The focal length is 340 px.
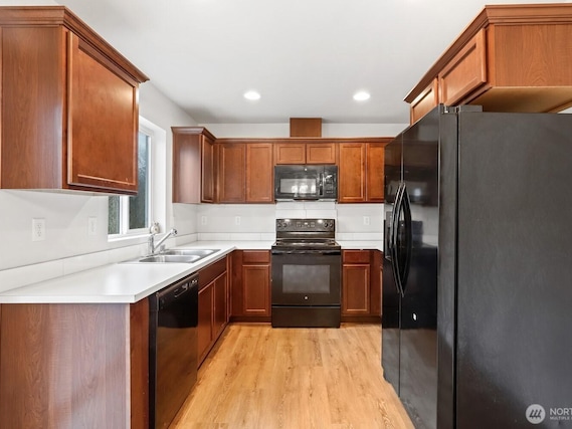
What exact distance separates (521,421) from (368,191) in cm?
282

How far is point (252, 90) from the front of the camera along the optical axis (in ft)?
10.5

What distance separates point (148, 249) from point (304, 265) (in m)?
1.55

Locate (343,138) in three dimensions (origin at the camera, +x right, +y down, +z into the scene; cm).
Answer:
(68, -91, 397)

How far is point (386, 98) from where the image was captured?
3.39 m

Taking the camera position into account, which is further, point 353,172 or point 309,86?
point 353,172

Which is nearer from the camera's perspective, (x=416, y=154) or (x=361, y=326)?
(x=416, y=154)

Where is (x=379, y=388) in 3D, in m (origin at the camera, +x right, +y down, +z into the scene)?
(0.67, 1.24, 2.37)

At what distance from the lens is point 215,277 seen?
3.01m

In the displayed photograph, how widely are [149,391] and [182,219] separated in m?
2.38

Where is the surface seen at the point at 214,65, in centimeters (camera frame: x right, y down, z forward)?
(-56, -117, 268)

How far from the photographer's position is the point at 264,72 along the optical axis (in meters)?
2.79

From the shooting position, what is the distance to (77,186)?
64.1 inches

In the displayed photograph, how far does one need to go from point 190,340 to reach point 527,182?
6.82ft

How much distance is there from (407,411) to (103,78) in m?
2.49

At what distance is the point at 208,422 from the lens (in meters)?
2.02

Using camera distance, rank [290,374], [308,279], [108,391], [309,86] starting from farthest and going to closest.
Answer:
[308,279]
[309,86]
[290,374]
[108,391]

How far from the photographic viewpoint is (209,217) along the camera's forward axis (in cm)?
438

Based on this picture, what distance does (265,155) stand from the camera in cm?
405

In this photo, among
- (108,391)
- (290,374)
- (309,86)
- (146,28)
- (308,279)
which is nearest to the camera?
(108,391)

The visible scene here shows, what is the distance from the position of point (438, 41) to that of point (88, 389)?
2812 millimetres

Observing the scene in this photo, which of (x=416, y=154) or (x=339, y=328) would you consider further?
(x=339, y=328)

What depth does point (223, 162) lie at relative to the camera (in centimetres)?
409
